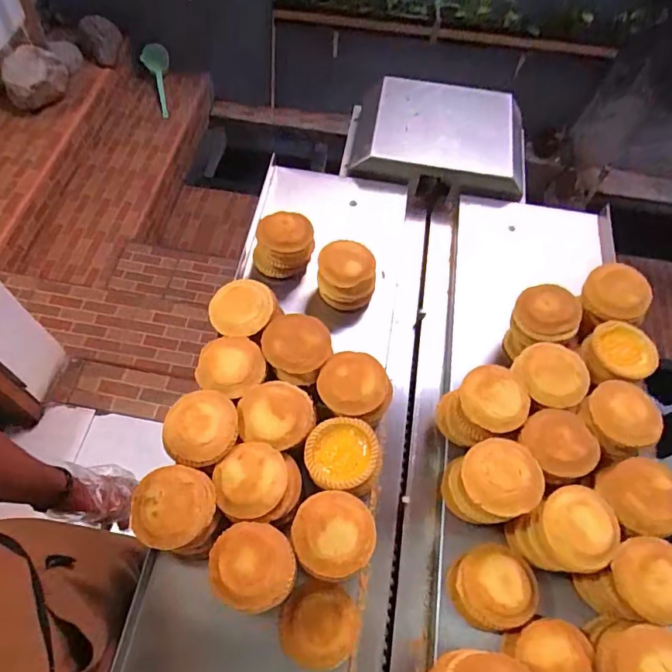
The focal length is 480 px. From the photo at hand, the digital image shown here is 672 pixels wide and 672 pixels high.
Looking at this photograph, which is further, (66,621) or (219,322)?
(219,322)

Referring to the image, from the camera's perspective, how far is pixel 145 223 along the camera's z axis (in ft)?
7.50

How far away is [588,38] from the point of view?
2.41 meters

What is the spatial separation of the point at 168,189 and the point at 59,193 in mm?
525

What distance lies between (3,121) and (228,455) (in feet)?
7.19

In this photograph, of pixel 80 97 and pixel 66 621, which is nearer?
pixel 66 621

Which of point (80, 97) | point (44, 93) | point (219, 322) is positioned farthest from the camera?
point (80, 97)

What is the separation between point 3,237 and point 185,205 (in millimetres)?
792

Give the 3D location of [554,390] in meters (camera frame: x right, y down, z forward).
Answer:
(0.225, 0.059, 0.506)

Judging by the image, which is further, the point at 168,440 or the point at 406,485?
the point at 406,485

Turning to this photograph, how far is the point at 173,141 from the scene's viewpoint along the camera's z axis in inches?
98.22

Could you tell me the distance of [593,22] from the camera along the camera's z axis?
2347 mm

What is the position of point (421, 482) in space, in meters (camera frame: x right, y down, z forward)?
(0.100, 0.174, 0.555)

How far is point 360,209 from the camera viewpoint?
776mm

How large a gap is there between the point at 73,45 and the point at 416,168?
7.016 ft

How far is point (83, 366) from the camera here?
1428mm

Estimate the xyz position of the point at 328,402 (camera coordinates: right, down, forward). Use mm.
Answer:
(-9, 70, 489)

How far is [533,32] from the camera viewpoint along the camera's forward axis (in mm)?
2397

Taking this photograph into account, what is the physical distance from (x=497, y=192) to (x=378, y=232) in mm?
187

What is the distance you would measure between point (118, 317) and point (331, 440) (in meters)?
1.51

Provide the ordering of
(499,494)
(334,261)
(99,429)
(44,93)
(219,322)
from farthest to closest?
1. (44,93)
2. (99,429)
3. (334,261)
4. (219,322)
5. (499,494)

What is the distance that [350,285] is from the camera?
593 mm

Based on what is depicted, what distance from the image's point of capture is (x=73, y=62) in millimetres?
2153
